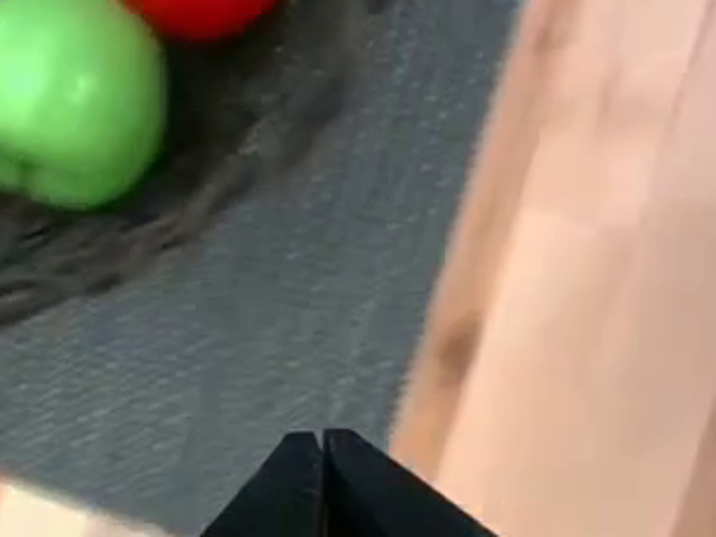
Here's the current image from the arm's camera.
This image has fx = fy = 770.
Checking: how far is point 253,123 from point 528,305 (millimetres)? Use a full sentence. Point 528,305 lies at a distance from point 253,123 of about 131 mm.
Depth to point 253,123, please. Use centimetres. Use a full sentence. In camera coordinates, point 253,123 has a depth of 31.6 cm.
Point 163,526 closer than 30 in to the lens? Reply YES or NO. YES
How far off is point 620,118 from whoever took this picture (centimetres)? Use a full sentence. The estimated depth of point 620,118 from the camera is 31.2 cm.
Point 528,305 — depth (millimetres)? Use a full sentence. The distance between the lens and point 528,305 is 308 mm.
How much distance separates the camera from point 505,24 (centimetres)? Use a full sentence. The depth of point 505,24 is 31.8 cm.
